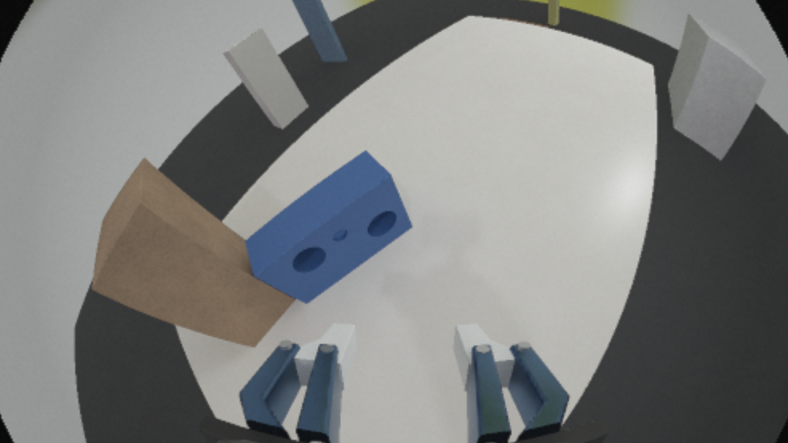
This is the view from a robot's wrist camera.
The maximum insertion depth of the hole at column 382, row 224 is 0.8 in.
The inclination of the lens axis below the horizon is 55 deg.
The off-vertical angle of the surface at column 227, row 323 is 0 deg.
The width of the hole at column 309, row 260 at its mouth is 1.3 in.
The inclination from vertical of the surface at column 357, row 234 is 0 deg.
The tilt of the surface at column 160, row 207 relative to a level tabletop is 90 deg.
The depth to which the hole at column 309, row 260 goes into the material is 1.0 in.
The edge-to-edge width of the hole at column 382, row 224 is 1.2 in.
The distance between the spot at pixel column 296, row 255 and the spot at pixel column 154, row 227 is 4.7 in.
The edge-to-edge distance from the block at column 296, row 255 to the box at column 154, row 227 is 0.4 in.
